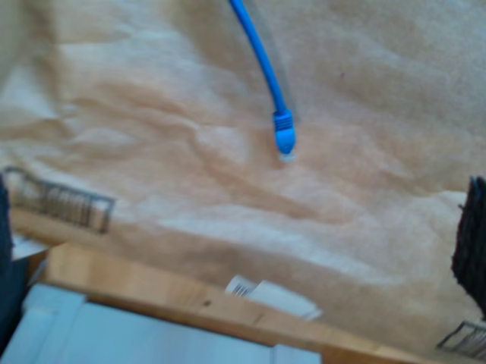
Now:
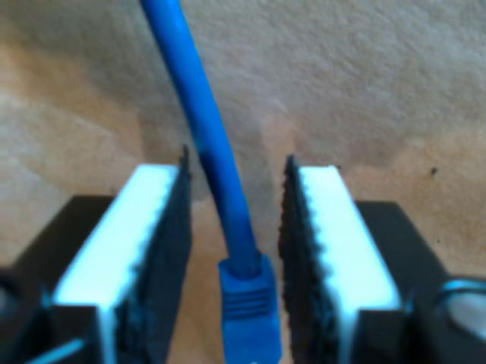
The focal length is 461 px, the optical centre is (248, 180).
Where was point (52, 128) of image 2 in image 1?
[218, 75]
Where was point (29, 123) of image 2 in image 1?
[211, 74]
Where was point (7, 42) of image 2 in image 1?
[204, 49]
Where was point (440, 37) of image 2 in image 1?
[343, 28]
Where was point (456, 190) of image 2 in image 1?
[359, 80]
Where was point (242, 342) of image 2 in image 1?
[288, 137]
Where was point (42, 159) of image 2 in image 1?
[215, 86]
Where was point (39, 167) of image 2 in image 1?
[214, 89]
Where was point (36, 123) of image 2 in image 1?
[213, 74]
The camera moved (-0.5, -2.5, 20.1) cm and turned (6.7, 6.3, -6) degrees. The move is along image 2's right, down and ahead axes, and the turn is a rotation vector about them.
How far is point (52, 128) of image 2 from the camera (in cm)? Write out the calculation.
Match in image 1: (218, 75)
Lens distortion: small
Without the rotation = (218, 75) rotated by (-6.7, -6.3, 6) degrees = (176, 124)
Disparity in x = 176 - 52 = 124 px
Pixels from centre = 176 - 248 = -72 px
Depth = (focal length * move right - pixels from centre * move ahead) / disparity = (461 * (-0.5) - (-72) * 20.1) / 124 = (-230.5 - (-1447.2)) / 124 = 1216.7 / 124 = 9.8 cm
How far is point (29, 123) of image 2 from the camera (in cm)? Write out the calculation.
Match in image 1: (211, 74)
Lens distortion: small
Without the rotation = (211, 74) rotated by (-6.7, -6.3, 6) degrees = (169, 123)
Disparity in x = 169 - 29 = 140 px
Pixels from centre = 169 - 248 = -79 px
Depth = (focal length * move right - pixels from centre * move ahead) / disparity = (461 * (-0.5) - (-79) * 20.1) / 140 = (-230.5 - (-1587.9)) / 140 = 1357.4 / 140 = 9.7 cm
